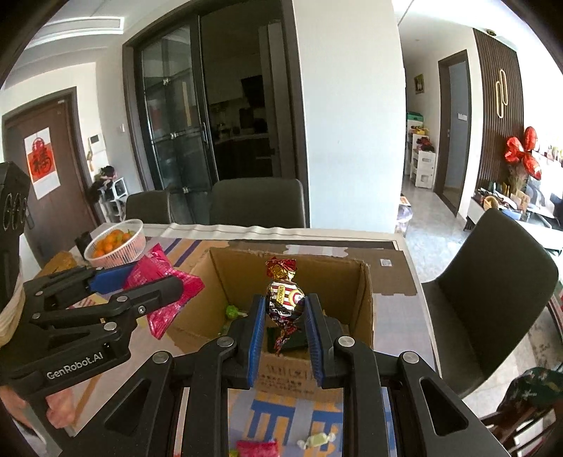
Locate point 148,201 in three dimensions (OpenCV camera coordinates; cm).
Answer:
(-61.8, -18.2, 83.1)

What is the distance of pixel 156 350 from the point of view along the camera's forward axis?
1.049 feet

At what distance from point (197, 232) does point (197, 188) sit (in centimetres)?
121.6

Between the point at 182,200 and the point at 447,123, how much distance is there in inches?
141.60

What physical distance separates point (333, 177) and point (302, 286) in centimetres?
109.8

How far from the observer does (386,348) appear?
0.980 feet

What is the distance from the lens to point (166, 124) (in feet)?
4.702

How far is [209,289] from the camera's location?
32.0 cm

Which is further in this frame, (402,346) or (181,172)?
(181,172)

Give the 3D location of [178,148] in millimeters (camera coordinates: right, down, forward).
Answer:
(-892, -788, 1545)

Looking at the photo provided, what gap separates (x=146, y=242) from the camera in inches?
26.33

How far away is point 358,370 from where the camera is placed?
0.193 ft

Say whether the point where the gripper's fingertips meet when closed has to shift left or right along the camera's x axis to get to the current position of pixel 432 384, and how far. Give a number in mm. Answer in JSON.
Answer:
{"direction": "right", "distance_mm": 48}

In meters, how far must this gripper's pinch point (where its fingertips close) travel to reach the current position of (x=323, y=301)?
0.204

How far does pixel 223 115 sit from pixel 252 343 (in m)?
3.896

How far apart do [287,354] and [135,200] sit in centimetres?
98.7

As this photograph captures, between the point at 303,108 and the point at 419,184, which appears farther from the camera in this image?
the point at 419,184

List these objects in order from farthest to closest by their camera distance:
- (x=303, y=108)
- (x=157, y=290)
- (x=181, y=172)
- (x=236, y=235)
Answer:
(x=181, y=172), (x=303, y=108), (x=236, y=235), (x=157, y=290)

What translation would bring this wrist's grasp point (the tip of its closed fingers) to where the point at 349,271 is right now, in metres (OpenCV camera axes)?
(0.084, 0.002, 0.145)

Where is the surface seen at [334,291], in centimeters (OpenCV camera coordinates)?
(7.2, 7.1, 30.0)

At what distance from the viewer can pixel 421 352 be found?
0.275m

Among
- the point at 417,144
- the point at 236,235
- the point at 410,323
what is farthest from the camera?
the point at 417,144

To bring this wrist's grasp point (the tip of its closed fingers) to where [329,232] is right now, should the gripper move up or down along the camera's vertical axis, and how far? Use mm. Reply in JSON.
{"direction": "up", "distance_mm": 63}

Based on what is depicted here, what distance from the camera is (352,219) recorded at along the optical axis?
4.569ft

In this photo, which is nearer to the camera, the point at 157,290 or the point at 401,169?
the point at 157,290

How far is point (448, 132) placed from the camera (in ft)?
7.199

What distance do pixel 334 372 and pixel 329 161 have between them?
129.4 cm
